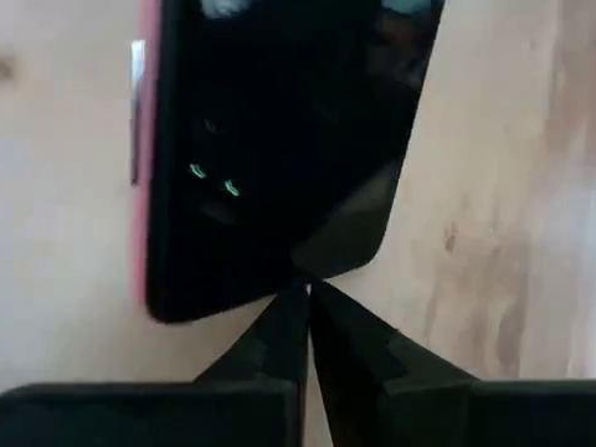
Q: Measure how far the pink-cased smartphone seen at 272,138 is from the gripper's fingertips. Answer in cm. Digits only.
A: 4.6
